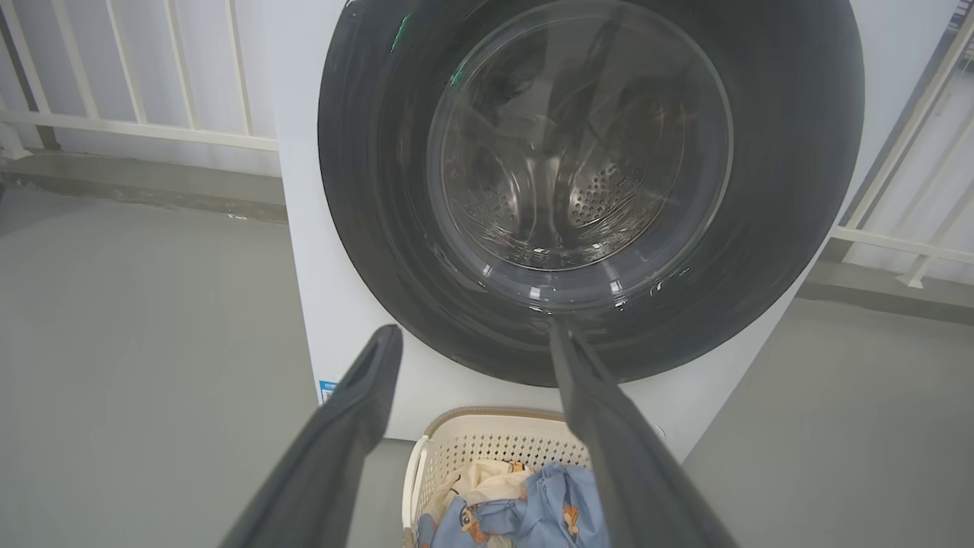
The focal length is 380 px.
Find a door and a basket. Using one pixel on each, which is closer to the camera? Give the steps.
Door: at (775, 151), depth ≈ 32.0 cm
Basket: at (487, 442), depth ≈ 53.3 cm
Depths: 32.0 < 53.3
Closer: door
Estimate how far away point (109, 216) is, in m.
1.128
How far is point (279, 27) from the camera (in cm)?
31.3
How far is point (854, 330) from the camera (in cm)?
105.6
